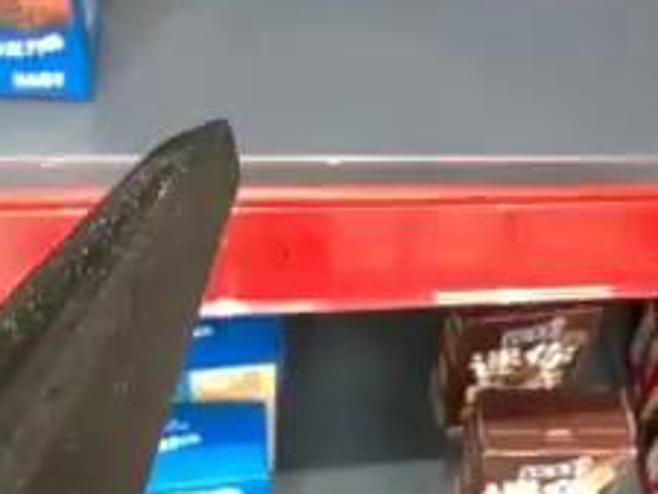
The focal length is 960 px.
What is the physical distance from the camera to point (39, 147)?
0.301 metres

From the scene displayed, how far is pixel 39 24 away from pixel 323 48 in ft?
0.299

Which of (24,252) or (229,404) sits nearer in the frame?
(24,252)

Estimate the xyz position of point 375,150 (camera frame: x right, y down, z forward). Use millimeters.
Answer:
(16, -31, 308)

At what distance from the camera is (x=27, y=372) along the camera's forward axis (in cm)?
9.4

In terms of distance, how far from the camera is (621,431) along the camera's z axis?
1.937 ft

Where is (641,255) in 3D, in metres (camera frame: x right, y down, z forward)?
(0.108, 0.003, 0.317)

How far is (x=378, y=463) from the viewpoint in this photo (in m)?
0.715

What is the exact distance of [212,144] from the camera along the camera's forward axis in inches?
4.88

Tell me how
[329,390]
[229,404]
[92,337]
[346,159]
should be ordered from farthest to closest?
[329,390] → [229,404] → [346,159] → [92,337]

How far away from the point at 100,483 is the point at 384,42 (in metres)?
0.266

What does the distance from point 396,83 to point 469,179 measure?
0.155 ft

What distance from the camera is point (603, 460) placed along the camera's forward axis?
0.590 meters

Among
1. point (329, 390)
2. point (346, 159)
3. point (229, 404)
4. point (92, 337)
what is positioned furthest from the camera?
point (329, 390)

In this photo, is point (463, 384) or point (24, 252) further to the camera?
point (463, 384)

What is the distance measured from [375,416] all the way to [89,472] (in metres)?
0.655

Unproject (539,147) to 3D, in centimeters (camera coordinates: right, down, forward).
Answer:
(7.1, -3.3, 31.4)

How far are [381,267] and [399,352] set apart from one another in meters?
0.466

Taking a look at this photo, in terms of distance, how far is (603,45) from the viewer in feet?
1.145

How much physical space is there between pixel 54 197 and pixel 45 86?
35 mm

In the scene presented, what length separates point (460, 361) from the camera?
0.634m

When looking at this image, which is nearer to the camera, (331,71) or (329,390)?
(331,71)

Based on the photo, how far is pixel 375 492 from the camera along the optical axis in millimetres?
702
